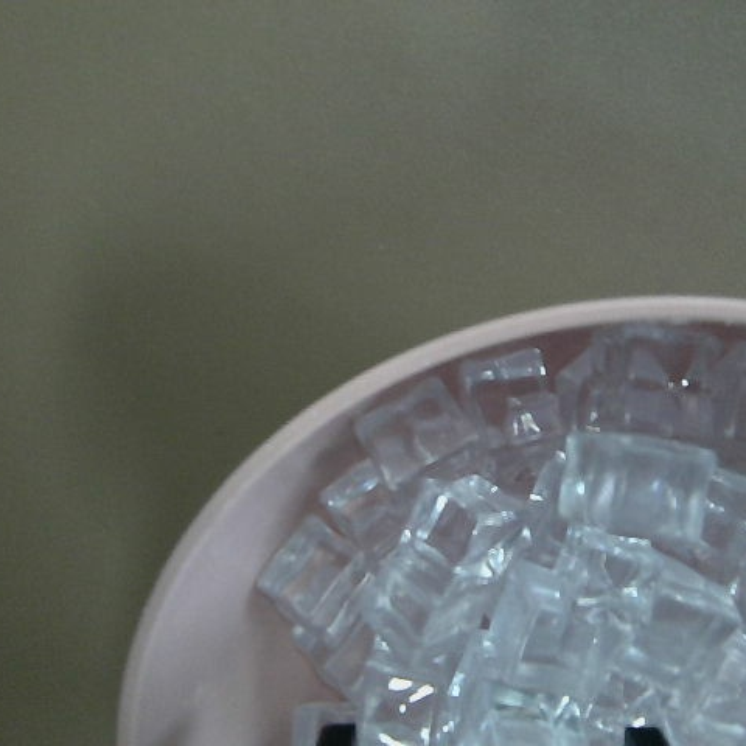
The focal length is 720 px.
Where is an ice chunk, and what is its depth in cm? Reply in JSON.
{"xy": [417, 431], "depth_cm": 17.2}
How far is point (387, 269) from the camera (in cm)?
21.3
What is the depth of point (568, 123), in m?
0.198
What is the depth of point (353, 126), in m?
0.204
